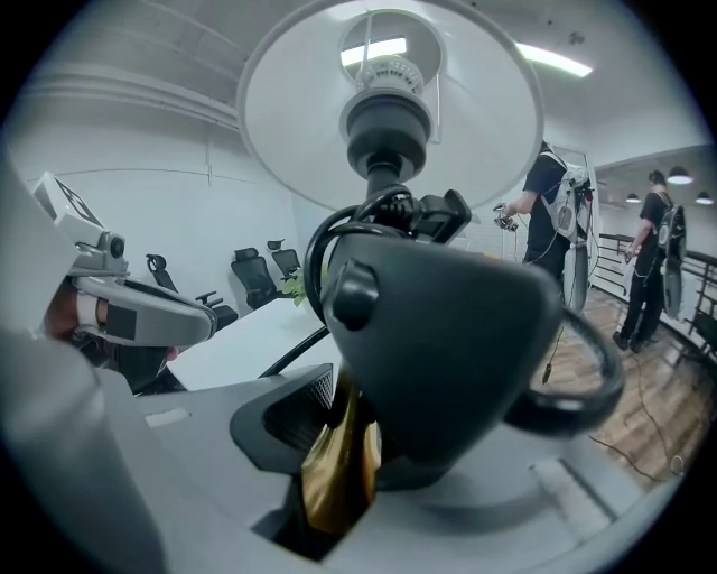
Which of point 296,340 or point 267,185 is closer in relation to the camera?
point 296,340

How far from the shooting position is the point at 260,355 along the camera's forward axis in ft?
1.299

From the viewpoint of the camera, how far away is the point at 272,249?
2500 mm

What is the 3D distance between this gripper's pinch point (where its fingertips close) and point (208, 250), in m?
2.298

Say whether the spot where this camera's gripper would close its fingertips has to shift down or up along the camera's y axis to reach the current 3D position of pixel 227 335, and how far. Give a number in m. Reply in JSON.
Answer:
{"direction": "down", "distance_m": 0.139}

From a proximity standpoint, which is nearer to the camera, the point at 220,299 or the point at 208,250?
the point at 220,299

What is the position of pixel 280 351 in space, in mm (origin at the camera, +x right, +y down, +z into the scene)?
(-205, 187, 415)

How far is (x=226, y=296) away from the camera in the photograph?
1788 millimetres

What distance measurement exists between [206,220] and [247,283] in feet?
2.983

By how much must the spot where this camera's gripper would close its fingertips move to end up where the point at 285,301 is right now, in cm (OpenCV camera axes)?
(-35.7, 4.4, 71.2)

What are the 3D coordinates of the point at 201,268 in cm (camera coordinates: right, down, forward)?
(-173.1, -15.0, 148.9)

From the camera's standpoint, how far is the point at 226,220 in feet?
5.895

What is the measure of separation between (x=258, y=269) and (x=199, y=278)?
73.9cm

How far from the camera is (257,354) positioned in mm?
402

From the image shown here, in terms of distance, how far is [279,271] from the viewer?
2580 mm

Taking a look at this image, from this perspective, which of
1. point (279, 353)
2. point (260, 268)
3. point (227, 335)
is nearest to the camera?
point (279, 353)

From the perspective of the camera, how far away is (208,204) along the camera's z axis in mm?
1545

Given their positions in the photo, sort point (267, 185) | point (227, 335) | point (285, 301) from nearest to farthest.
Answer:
point (227, 335), point (285, 301), point (267, 185)

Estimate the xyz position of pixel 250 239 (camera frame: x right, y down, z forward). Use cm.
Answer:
(-152.0, -60.9, 215.4)

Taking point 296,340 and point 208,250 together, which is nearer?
point 296,340

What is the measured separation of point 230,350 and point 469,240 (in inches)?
103.22

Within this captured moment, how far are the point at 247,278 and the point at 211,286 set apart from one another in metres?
0.438

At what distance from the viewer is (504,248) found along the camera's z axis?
6.171ft

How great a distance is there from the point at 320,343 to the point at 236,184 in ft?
8.710

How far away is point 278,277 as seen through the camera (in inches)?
100.47

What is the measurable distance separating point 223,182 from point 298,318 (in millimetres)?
2384
